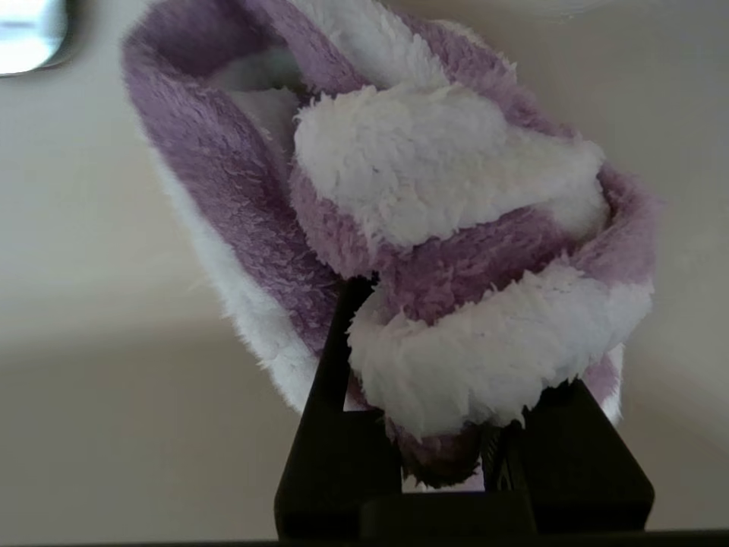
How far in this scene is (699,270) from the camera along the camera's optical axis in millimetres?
159

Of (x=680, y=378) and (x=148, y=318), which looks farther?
(x=148, y=318)

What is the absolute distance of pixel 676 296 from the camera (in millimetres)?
168

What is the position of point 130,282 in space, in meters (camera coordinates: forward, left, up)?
(0.231, 0.107, -0.004)

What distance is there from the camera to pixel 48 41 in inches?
7.61

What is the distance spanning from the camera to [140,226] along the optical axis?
0.219 metres

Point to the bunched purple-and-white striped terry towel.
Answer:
(435,251)

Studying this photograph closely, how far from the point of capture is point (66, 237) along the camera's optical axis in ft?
0.753

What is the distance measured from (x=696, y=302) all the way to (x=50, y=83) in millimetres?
260

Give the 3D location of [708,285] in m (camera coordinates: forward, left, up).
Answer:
(0.159, -0.117, -0.004)

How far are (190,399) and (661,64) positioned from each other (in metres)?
0.220

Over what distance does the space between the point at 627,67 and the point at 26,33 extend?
0.217 meters

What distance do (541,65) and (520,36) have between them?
0.011 meters

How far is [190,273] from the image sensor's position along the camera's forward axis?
22.8 centimetres

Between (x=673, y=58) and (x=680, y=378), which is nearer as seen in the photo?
(x=673, y=58)

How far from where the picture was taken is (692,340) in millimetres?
170

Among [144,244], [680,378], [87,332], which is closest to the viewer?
[680,378]

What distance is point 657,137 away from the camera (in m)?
0.151
